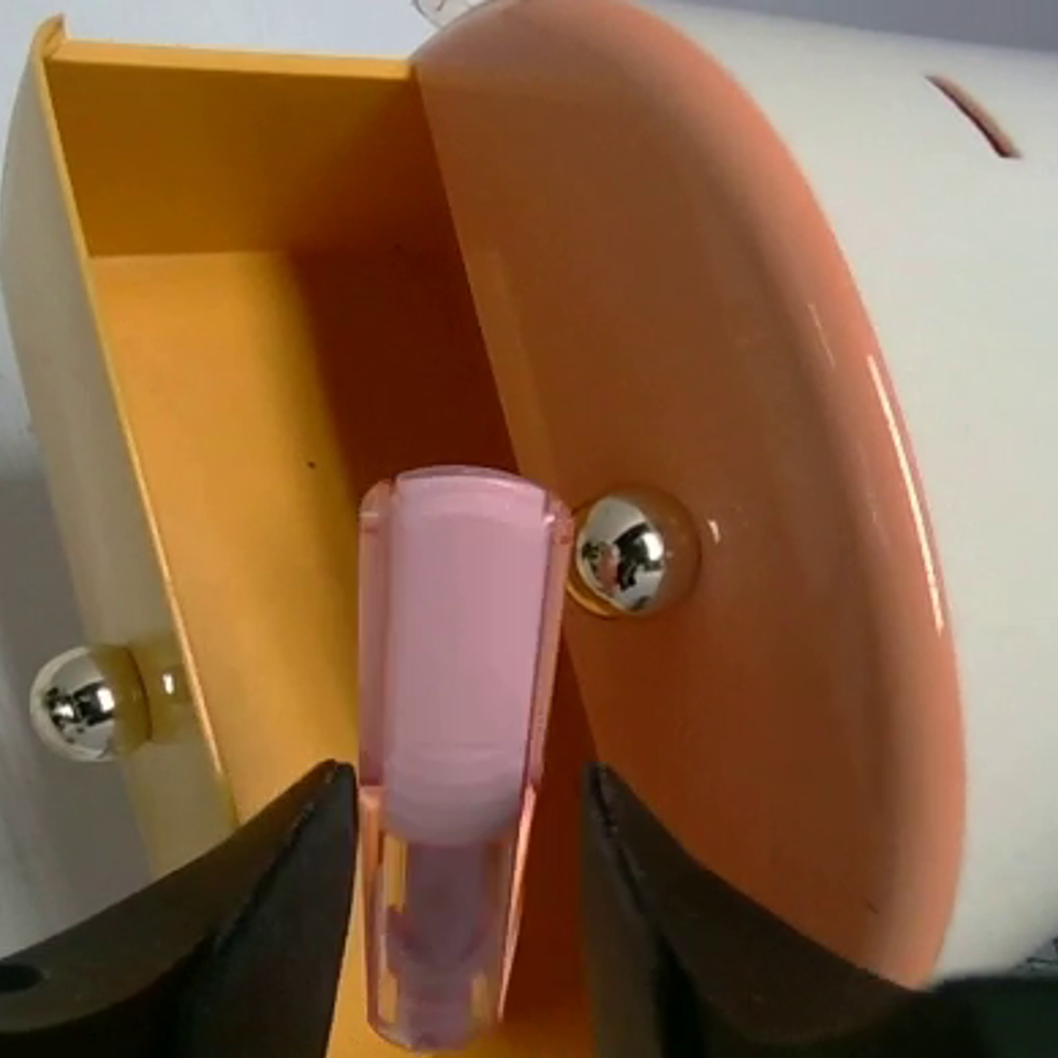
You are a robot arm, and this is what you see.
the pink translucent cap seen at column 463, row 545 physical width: 1.0 in
